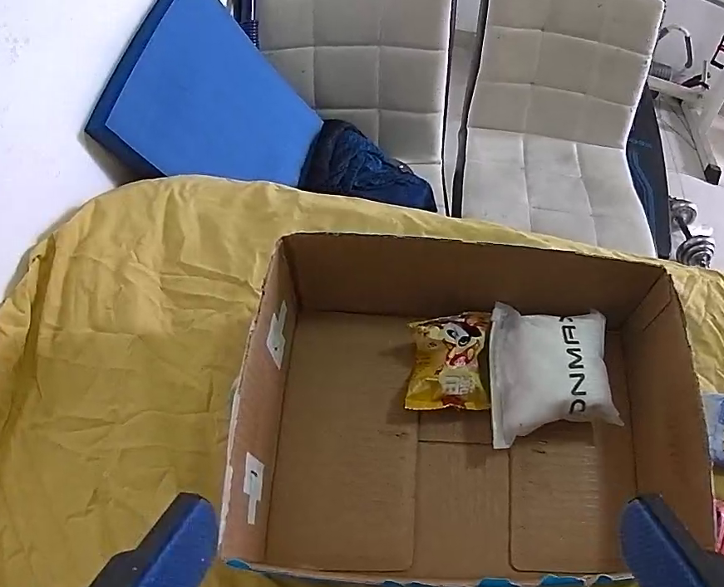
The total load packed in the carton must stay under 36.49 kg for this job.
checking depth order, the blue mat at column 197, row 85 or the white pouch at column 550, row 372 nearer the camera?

the white pouch

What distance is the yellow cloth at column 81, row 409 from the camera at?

16.7 inches

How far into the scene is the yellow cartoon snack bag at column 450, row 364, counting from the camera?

15.9 inches

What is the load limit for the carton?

36.49 kg

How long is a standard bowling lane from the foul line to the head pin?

It is 60 feet, or about 18.3 metres, long.

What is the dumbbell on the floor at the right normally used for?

Strength training

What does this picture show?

It shows an open cardboard box with two packages inside, seen from above a table covered in yellow cloth.

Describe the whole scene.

An open cardboard box sits on a surface covered with a wrinkled yellow cloth, and it holds a small yellow packet and a white pouch with dark lettering. Behind it are two pale padded chairs, a blue slab leaning to the left and some exercise gear to the right. Two blue gripper tips show at the bottom of the view.

